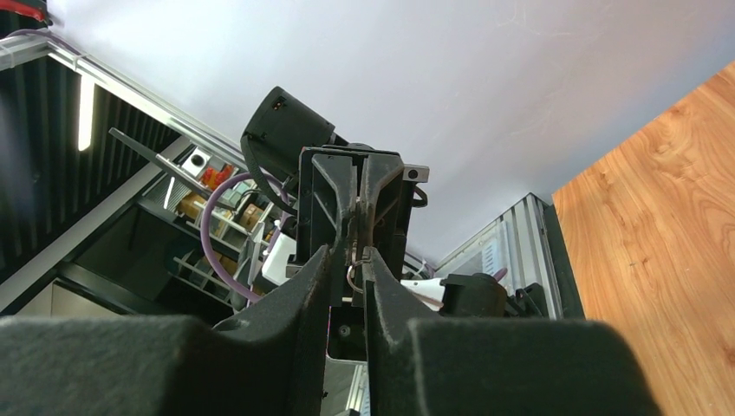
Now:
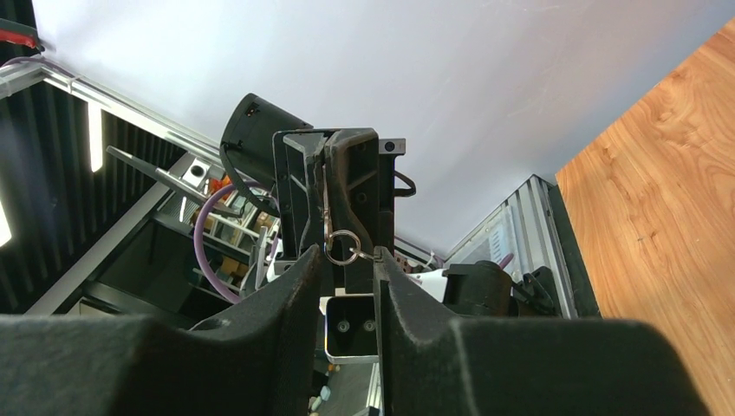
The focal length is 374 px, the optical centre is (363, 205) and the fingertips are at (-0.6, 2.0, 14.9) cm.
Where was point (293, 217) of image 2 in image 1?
[311, 230]
